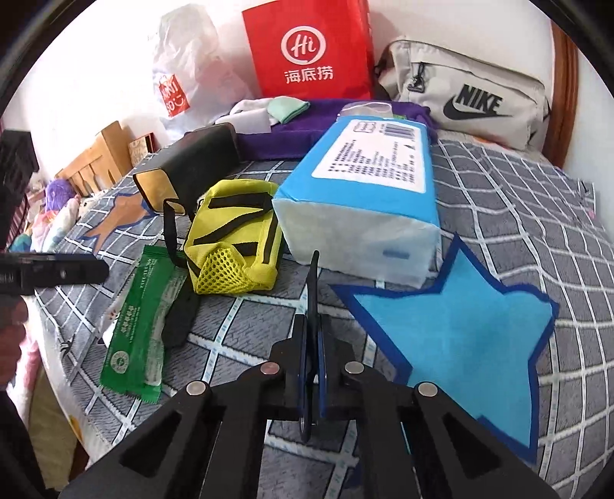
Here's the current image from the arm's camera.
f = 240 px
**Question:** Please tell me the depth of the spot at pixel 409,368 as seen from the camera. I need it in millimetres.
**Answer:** 104 mm

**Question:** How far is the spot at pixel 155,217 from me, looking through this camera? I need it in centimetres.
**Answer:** 23.8 cm

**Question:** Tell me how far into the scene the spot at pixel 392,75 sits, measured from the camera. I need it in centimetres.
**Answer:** 32.3 cm

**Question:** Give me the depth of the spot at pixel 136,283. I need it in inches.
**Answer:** 5.9 in

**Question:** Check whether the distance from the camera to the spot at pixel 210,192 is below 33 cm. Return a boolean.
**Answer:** True

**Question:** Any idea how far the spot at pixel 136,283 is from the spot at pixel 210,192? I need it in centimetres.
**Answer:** 10.1 cm

